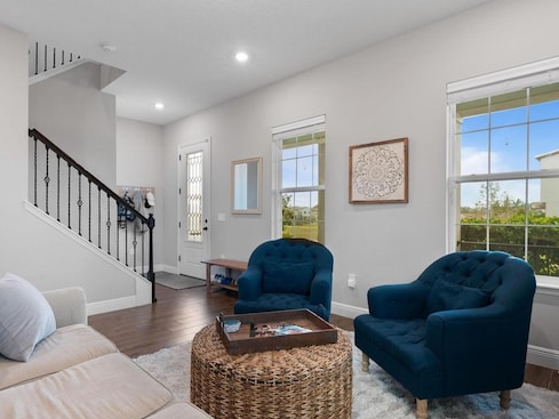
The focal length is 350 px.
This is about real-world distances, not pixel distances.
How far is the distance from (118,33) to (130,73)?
106 cm

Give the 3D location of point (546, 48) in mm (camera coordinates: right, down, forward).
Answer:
(2021, -1219, 2736)

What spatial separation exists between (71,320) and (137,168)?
197 inches

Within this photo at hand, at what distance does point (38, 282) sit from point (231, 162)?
2.99m

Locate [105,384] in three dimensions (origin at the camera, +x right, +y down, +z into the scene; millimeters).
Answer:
(-731, 735, 1433)

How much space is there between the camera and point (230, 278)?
16.8 feet

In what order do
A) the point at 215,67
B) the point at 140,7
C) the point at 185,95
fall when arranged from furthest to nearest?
1. the point at 185,95
2. the point at 215,67
3. the point at 140,7

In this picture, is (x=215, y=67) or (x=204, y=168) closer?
(x=215, y=67)

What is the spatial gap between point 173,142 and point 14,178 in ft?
11.6

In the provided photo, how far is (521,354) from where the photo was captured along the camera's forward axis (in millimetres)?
2039

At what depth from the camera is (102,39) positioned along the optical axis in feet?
11.8

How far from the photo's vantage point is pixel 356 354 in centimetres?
291

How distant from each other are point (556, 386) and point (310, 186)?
9.57 feet

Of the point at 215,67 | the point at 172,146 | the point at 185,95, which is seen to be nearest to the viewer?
the point at 215,67

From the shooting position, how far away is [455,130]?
129 inches

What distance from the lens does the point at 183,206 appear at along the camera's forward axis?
658 cm

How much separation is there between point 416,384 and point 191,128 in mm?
5516

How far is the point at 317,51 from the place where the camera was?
154 inches

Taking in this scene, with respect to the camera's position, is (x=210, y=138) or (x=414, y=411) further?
(x=210, y=138)

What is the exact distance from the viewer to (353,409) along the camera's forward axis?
6.79 feet

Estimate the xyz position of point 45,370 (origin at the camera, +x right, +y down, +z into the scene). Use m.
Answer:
(-1.09, 0.75, 1.57)

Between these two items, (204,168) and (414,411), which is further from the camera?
(204,168)

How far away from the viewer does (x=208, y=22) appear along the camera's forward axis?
3.27 m
